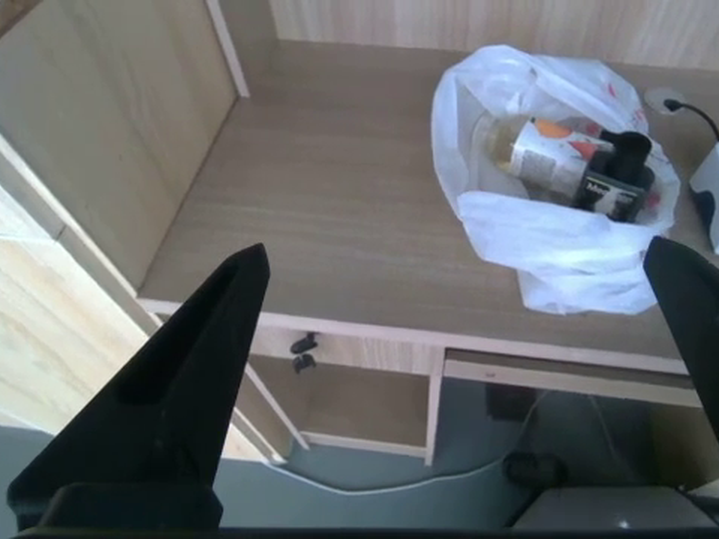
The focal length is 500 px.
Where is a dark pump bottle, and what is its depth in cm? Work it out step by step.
Position in the image: (616, 177)
Endpoints: (589, 163), (650, 186)
Size in pixels = √((650 − 589)² + (186 − 163)²) = 65 px
Actual size ≈ 6.0 cm
Depth = focal length × actual size / size in pixels = 500 × 6.0 / 65 = 46.2 cm
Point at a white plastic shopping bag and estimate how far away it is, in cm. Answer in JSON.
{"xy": [574, 252], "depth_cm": 40.4}
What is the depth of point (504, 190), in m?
0.504
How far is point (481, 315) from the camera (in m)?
0.495
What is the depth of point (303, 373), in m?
1.013
